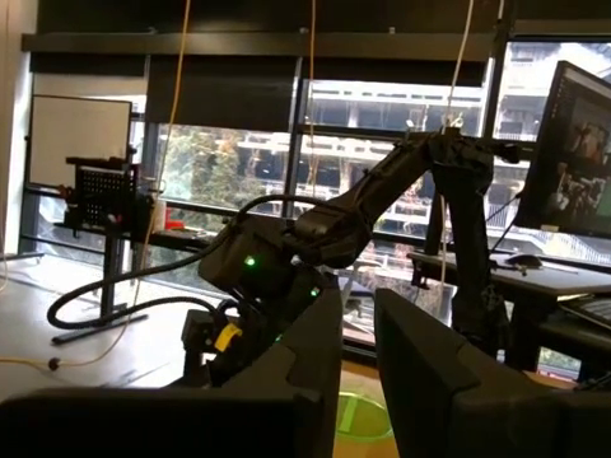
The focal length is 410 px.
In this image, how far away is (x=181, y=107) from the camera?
3763 mm

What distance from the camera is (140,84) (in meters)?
3.829

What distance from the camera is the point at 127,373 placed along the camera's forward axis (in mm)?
2288

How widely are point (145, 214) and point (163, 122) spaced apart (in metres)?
1.797

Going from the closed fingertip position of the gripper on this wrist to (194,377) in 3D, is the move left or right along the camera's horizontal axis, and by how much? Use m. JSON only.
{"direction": "left", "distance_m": 0.173}

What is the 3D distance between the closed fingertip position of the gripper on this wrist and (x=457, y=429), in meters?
0.053

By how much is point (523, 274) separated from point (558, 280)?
8.4 cm

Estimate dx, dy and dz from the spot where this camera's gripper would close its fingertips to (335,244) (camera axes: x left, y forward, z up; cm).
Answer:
(-2.0, 34.0, 0.3)

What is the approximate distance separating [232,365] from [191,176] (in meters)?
3.542

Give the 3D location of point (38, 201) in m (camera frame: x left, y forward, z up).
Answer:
(2.551, 3.983, 0.261)

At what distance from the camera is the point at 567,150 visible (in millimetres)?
902

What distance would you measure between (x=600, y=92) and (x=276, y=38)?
2.986m

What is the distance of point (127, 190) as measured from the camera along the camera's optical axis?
227.3 centimetres

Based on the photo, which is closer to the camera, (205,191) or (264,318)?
(264,318)

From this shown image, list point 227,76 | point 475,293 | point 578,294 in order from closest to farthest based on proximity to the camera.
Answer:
point 475,293, point 578,294, point 227,76

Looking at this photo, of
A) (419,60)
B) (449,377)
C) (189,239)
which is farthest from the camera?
(419,60)

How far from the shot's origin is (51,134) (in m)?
3.667

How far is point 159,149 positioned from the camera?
384.5 centimetres

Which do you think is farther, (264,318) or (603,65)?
(603,65)

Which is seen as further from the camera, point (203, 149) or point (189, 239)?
point (203, 149)

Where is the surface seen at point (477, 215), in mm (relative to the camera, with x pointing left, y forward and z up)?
(-246, 580, 19)

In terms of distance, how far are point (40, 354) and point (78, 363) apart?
245 millimetres

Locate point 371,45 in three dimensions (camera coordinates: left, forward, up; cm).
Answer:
(-51.9, 324.7, 145.5)

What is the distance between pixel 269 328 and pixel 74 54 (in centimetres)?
456.2

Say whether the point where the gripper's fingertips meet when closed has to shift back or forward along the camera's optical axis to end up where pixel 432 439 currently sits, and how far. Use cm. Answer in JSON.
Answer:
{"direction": "back", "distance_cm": 4.3}

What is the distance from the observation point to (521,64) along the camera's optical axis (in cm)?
301.0

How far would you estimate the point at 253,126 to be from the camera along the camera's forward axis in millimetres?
3580
